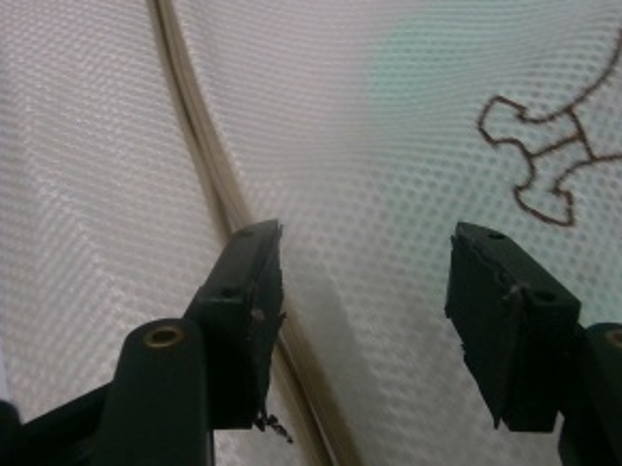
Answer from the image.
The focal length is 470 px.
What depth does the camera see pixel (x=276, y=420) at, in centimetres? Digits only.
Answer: 13.5
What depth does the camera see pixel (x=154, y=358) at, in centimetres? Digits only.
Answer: 6.6
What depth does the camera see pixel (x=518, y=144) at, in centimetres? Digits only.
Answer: 15.0
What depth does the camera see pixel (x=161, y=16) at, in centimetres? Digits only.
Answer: 20.3
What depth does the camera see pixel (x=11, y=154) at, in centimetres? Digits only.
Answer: 17.6
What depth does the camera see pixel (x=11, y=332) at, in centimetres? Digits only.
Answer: 14.9
